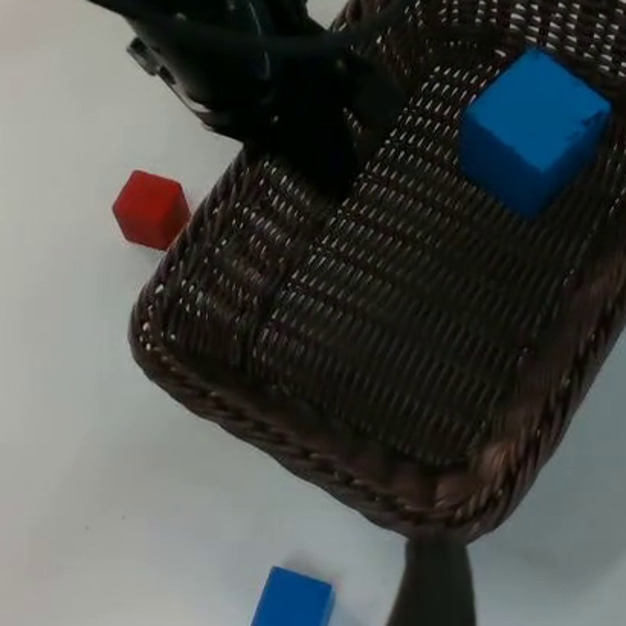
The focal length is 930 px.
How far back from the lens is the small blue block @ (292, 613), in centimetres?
40.4 centimetres from the camera.
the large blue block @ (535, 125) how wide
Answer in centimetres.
I'd say 7.3 centimetres.
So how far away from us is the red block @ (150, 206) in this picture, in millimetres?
It's roughly 498 millimetres from the lens.
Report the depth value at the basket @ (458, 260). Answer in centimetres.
Its depth is about 49.4 centimetres.
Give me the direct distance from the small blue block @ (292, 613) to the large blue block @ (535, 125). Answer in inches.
Somewhere around 10.3 inches.
